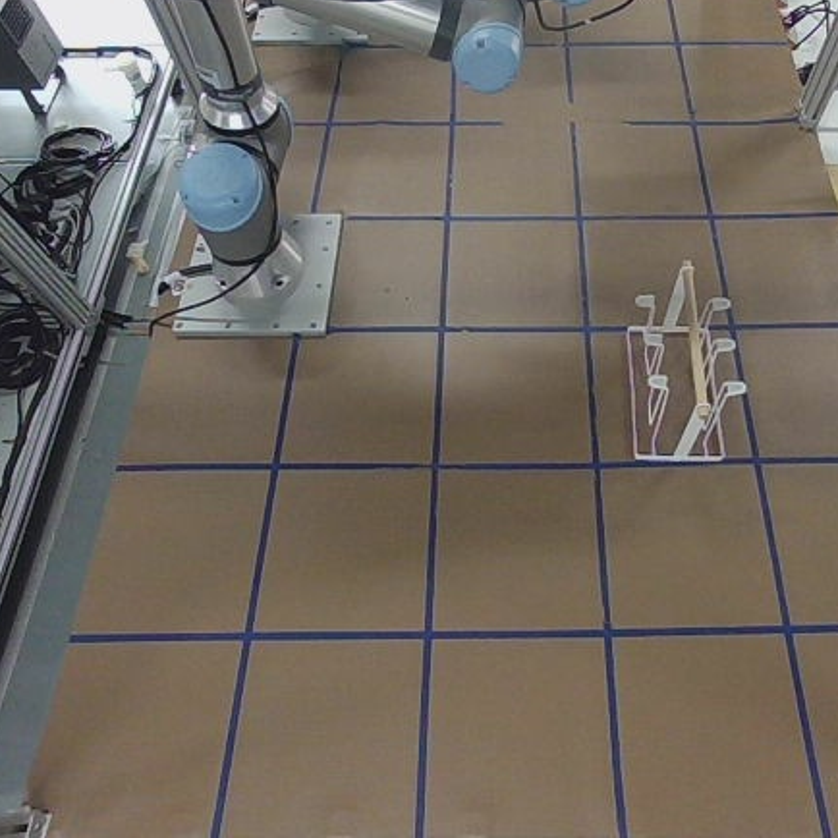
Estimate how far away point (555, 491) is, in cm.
104.3
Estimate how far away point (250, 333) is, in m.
1.18
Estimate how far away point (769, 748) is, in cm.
87.5
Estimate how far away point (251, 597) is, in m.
0.97
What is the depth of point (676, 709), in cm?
89.6
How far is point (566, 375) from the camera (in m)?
1.14
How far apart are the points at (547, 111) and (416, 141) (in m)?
0.27
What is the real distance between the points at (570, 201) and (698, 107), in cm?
36.6
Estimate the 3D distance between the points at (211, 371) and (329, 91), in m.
0.66
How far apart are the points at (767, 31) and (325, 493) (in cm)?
134.1
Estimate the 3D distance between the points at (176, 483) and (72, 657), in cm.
25.2
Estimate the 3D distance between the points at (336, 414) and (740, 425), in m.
0.62
